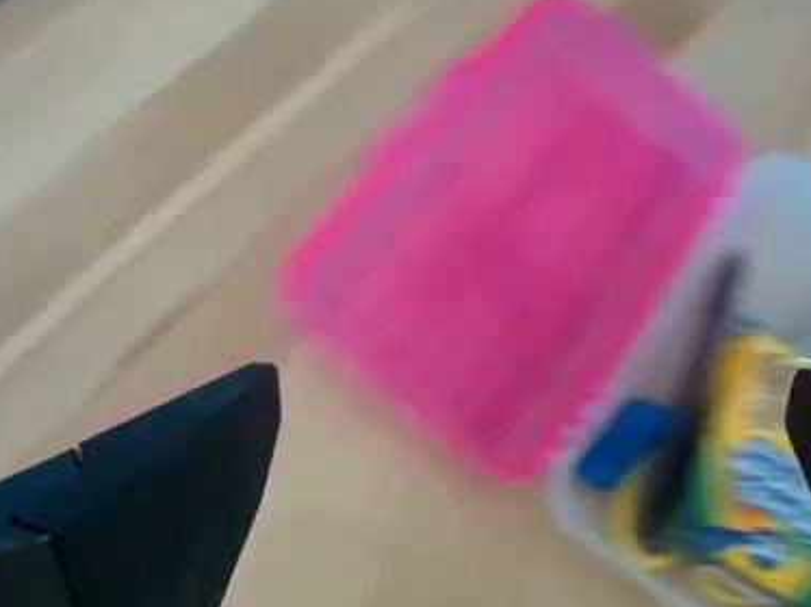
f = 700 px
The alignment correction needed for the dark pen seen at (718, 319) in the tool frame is 11.0 centimeters to the right and 7.8 centimeters down.
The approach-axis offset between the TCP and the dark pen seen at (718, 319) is 21.9 centimeters.
